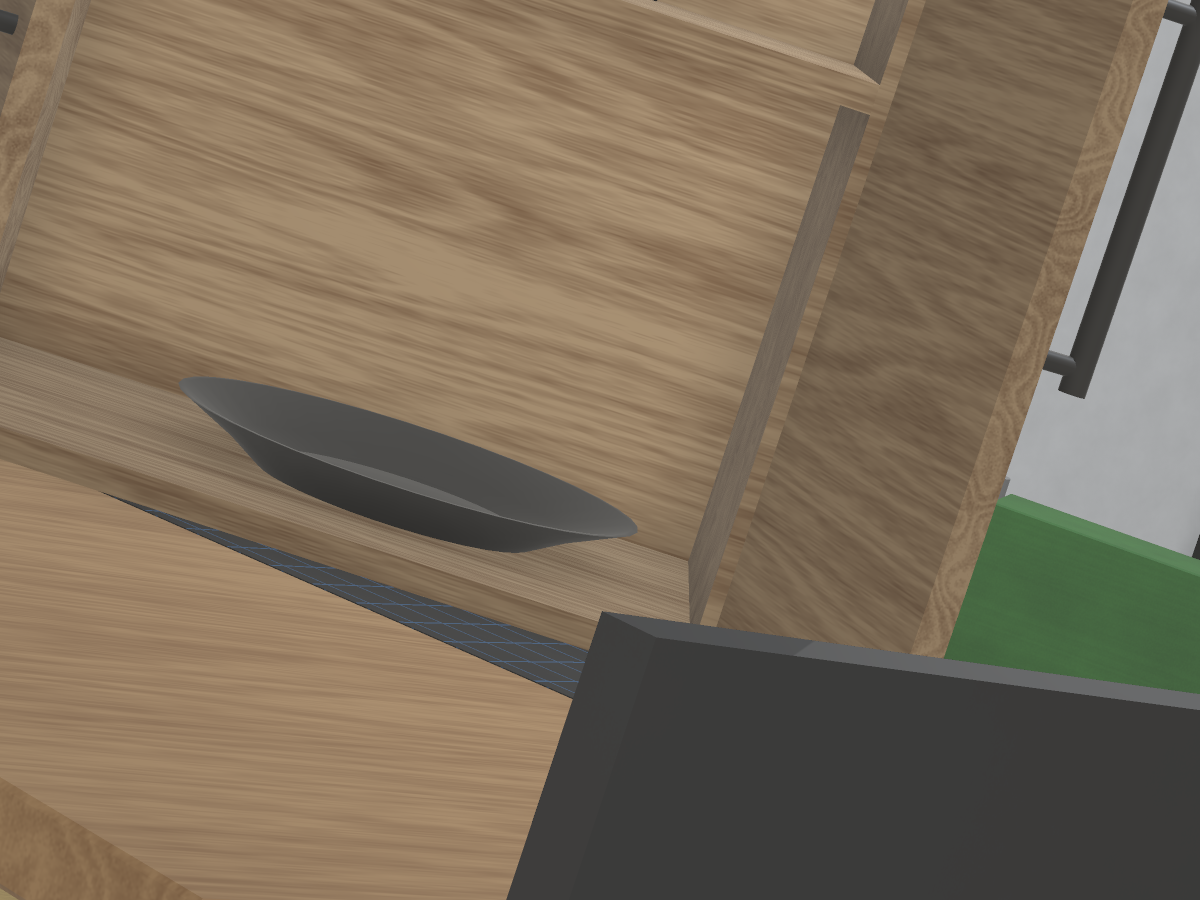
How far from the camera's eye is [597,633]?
111.0cm

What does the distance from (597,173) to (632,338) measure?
0.264ft

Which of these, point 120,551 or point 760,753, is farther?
point 120,551

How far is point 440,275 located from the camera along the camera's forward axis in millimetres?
2051

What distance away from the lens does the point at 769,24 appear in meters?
2.034

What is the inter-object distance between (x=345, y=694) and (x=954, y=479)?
0.253 metres

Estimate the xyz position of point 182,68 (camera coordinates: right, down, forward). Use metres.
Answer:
(-0.198, -0.181, 2.041)

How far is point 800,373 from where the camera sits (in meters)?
1.793

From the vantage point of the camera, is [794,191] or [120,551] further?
[794,191]

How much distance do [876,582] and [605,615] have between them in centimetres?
57.7

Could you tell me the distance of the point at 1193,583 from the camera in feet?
6.362

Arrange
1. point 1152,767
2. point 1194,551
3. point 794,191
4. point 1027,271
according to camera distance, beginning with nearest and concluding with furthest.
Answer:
point 1152,767, point 1027,271, point 794,191, point 1194,551

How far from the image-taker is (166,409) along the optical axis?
6.568 ft

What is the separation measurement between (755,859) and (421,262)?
92.5 centimetres

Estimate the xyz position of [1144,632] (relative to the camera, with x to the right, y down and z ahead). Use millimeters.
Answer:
(246, 83, 1945)

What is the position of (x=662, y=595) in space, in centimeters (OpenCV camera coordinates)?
(2.8, 6.6, 193.5)

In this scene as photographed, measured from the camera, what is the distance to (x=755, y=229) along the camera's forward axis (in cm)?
204.6

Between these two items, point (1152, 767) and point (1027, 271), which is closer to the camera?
point (1152, 767)

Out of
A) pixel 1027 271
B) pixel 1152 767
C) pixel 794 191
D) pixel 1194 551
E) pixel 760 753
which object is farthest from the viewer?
pixel 1194 551

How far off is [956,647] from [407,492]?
286 mm

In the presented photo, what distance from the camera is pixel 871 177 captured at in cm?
177.7

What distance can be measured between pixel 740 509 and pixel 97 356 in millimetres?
401

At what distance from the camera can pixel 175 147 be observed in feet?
6.711
